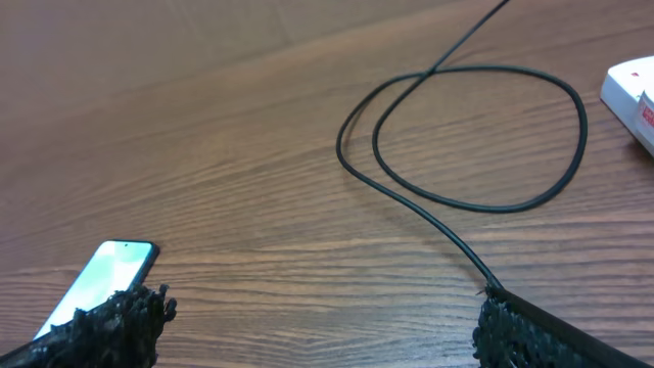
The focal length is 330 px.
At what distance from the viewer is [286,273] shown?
255 millimetres

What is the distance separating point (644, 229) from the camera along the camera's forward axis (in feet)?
0.649

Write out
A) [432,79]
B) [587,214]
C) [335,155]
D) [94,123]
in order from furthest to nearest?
[94,123] → [432,79] → [335,155] → [587,214]

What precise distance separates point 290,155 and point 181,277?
153 millimetres

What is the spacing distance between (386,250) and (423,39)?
29.9 cm

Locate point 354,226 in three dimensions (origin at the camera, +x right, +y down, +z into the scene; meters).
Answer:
(0.024, 0.035, 0.264)

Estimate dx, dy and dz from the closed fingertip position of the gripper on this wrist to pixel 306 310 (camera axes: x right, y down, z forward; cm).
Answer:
(-1.2, 5.4, 13.6)

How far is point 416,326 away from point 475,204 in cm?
9.9

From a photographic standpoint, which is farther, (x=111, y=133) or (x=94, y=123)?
(x=94, y=123)

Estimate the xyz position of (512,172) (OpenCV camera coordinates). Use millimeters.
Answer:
(144, -8, 251)

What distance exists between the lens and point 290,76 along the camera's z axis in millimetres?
459

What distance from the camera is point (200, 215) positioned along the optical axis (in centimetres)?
32.8

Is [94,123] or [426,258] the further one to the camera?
[94,123]

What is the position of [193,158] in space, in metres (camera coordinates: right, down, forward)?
(-0.157, -0.028, 0.398)

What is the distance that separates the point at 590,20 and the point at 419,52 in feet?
0.562

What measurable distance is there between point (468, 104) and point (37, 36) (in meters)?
0.697

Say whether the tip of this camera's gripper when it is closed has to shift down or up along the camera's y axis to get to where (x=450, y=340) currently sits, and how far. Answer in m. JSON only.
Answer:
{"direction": "down", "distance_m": 0.057}

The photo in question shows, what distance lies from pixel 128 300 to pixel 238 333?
0.175 m

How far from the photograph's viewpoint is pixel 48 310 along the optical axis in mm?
307

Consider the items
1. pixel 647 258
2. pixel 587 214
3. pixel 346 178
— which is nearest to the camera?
pixel 647 258

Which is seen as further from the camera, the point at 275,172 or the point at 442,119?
the point at 275,172

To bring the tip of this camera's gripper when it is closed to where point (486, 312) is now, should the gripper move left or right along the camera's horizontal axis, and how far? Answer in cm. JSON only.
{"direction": "right", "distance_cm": 4.7}

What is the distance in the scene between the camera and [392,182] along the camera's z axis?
0.923 feet

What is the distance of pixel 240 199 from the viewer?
0.325 m

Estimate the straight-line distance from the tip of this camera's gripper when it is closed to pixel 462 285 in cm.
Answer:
14.7

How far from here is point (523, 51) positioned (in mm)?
340

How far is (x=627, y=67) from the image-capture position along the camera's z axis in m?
0.251
